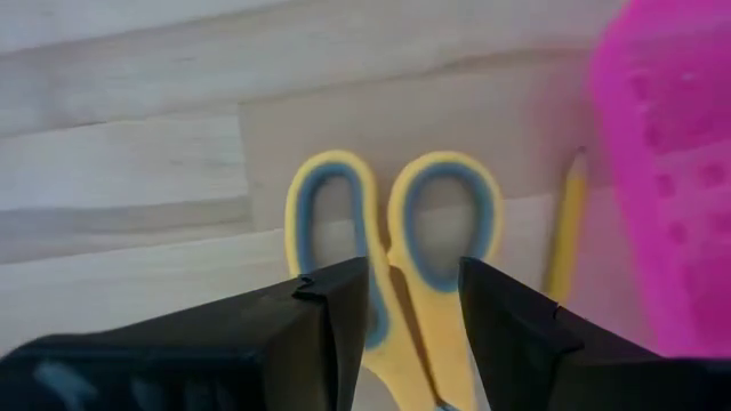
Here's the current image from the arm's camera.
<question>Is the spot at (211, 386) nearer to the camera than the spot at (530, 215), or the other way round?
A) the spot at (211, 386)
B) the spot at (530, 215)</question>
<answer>A) the spot at (211, 386)</answer>
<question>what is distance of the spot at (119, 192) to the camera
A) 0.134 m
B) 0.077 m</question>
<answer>A) 0.134 m</answer>
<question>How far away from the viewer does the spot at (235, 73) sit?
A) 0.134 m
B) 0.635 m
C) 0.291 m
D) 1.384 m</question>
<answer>A) 0.134 m</answer>
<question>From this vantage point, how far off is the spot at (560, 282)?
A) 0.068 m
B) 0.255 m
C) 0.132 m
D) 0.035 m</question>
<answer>C) 0.132 m</answer>
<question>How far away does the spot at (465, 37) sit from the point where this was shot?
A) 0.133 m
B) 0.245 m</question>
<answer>A) 0.133 m</answer>
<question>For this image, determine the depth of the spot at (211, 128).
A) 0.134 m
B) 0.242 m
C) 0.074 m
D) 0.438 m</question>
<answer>A) 0.134 m</answer>
